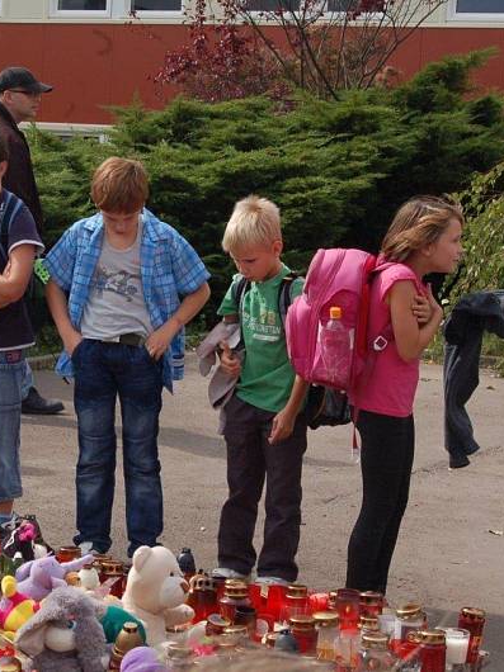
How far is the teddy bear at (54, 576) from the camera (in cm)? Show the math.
Endpoints: (26, 597), (90, 555)
Actual size ~ 24.6 cm
Apparent size = sqrt((90 - 26)**2 + (597 - 555)**2) = 77 px
Focal length ~ 1440 px
Distance = focal length * actual size / apparent size = 1440 * 24.6 / 77 = 460.1 cm
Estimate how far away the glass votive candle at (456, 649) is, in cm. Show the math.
Endpoints: (456, 628), (459, 665)
Actual size ~ 11.1 cm
Apparent size = sqrt((459 - 456)**2 + (665 - 628)**2) = 37 px
Distance = focal length * actual size / apparent size = 1440 * 11.1 / 37 = 432.0 cm
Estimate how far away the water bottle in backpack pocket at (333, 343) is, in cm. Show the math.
Endpoints: (340, 308), (328, 387)
Actual size ~ 29.8 cm
Apparent size = sqrt((340 - 328)**2 + (387 - 308)**2) = 80 px
Distance = focal length * actual size / apparent size = 1440 * 29.8 / 80 = 536.4 cm
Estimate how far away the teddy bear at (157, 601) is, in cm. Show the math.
Endpoints: (138, 548), (189, 625)
Actual size ~ 29.0 cm
Apparent size = sqrt((189 - 138)**2 + (625 - 548)**2) = 92 px
Distance = focal length * actual size / apparent size = 1440 * 29.0 / 92 = 453.9 cm
